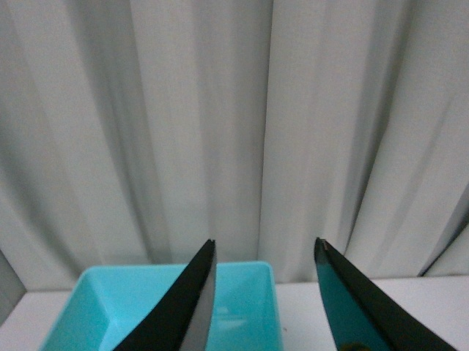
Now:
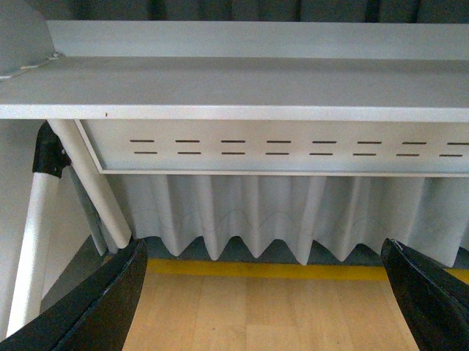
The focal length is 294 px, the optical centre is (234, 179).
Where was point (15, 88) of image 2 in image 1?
out of view
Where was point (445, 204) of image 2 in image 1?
out of view
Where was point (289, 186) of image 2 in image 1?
hidden
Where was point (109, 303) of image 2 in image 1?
on the gripper
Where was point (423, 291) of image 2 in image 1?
on the gripper
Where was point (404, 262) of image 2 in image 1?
on the gripper
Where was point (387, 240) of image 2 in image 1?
on the gripper
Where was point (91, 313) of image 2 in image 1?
on the gripper
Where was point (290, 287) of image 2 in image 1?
out of view
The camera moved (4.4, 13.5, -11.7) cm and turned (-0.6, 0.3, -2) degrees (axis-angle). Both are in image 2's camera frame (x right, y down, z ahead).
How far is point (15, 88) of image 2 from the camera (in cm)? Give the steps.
In image 1: out of view, so can't triangulate
Estimated depth ≈ 41.4 cm
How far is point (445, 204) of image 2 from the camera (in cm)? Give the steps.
In image 1: out of view, so can't triangulate
Estimated depth ≈ 69.7 cm
